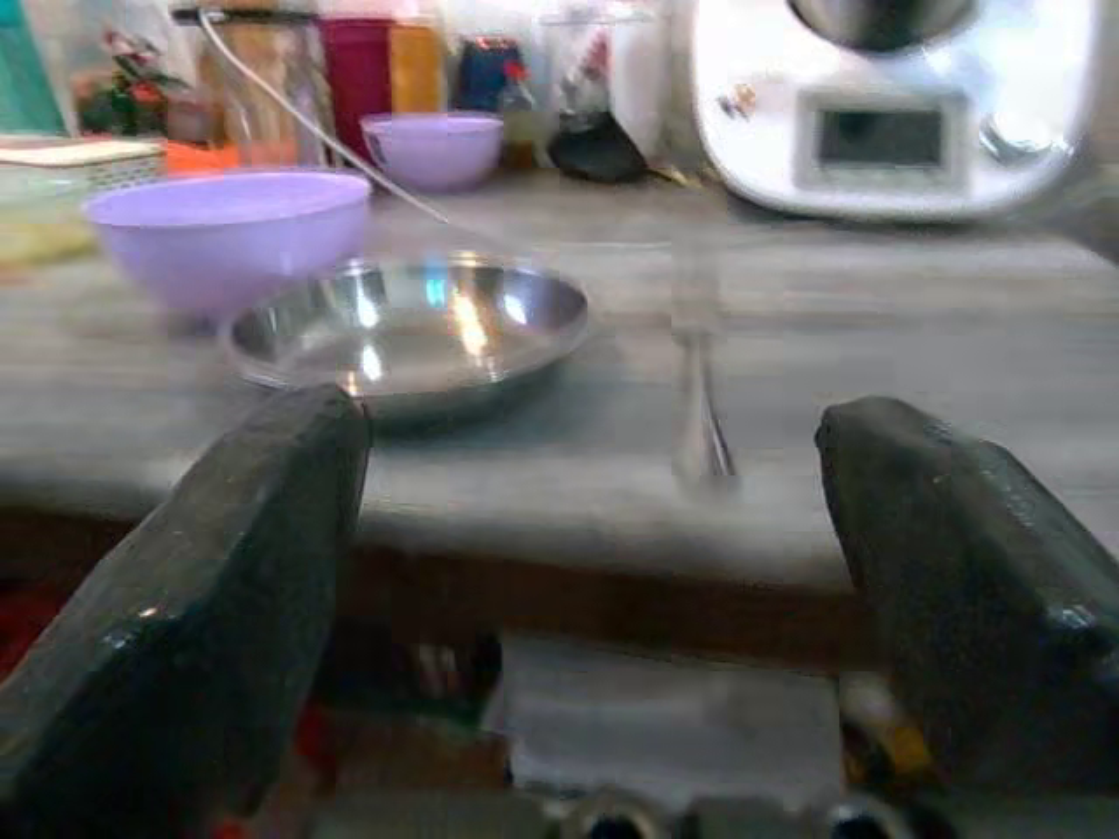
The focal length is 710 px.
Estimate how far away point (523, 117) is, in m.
0.767
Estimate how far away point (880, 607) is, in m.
0.087
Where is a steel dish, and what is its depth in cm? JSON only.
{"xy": [425, 339], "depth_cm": 33.3}
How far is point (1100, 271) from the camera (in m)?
0.444
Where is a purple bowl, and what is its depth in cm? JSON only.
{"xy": [212, 243], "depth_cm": 32.0}
